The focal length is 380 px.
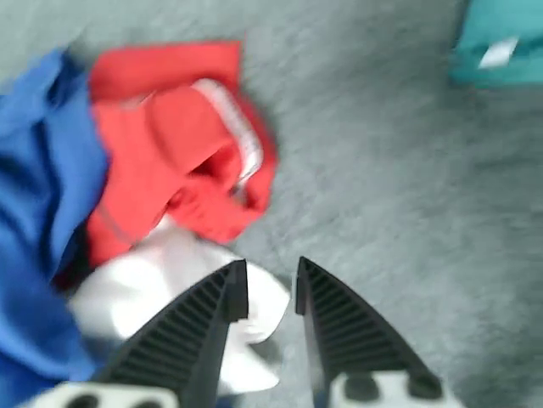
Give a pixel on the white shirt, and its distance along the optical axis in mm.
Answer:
(160, 292), 228 mm

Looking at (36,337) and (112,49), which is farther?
(112,49)

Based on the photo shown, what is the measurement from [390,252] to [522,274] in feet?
0.26

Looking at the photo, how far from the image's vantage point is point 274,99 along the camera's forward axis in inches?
10.01

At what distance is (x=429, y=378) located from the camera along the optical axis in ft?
0.25

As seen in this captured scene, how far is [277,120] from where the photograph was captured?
0.838 feet

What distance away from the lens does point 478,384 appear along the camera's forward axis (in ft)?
0.81

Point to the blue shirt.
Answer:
[41, 187]

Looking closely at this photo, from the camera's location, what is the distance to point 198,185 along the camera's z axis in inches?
9.16

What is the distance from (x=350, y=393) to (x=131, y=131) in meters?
0.19

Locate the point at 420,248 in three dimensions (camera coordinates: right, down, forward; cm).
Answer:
(9.6, 2.8, 24.7)

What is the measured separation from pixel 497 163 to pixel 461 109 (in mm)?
39

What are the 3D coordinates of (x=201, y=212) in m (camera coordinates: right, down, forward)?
(-0.044, 0.004, 0.244)

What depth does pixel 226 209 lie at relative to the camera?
0.795 feet

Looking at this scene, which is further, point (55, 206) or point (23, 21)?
point (23, 21)

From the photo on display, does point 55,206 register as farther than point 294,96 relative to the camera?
No

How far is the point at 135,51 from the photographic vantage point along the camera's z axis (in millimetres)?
263

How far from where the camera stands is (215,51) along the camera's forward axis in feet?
0.82

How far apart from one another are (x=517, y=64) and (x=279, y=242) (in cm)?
17.9

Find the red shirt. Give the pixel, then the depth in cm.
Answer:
(178, 161), 21.5 cm
